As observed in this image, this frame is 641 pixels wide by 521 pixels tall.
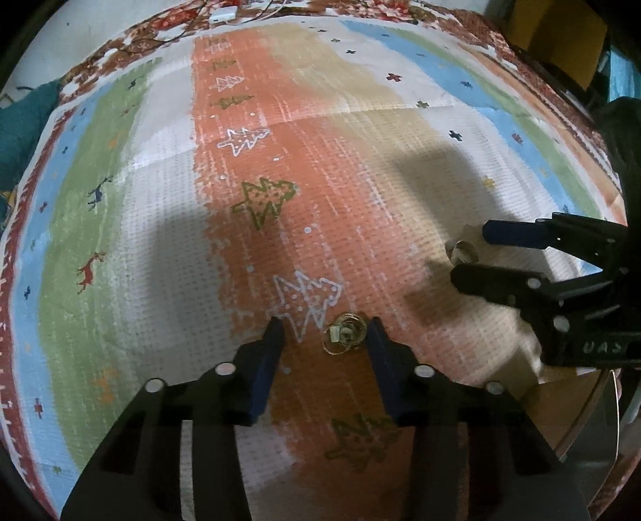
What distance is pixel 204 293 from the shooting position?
0.122 metres

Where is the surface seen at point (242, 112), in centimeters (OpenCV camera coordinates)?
(-7.4, -13.8, 18.3)

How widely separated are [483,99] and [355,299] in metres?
0.365

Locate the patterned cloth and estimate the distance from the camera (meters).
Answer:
(160, 224), 0.136 meters

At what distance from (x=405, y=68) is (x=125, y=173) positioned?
36.2 centimetres

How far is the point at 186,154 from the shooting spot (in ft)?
0.526

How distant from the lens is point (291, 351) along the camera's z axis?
0.378 feet

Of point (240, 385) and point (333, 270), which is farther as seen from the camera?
point (333, 270)

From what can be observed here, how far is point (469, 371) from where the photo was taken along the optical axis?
0.116 m

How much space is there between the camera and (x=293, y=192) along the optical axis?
15.1 cm

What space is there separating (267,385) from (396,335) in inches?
2.81

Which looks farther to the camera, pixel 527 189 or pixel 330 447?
pixel 527 189

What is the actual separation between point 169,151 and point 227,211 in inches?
3.76

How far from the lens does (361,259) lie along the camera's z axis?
0.137 meters

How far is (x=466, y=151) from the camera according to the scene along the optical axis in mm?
188

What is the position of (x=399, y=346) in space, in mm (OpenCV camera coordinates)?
(30, 33, 93)

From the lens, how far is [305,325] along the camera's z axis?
121mm

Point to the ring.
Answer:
(462,252)

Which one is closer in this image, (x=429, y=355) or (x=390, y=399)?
(x=390, y=399)
